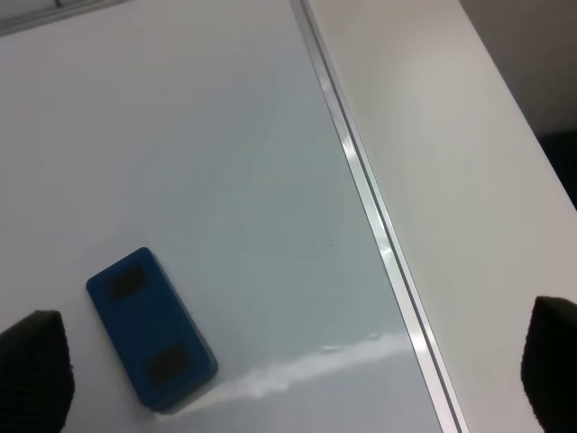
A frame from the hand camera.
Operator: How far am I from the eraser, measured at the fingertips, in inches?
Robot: 11.7 inches
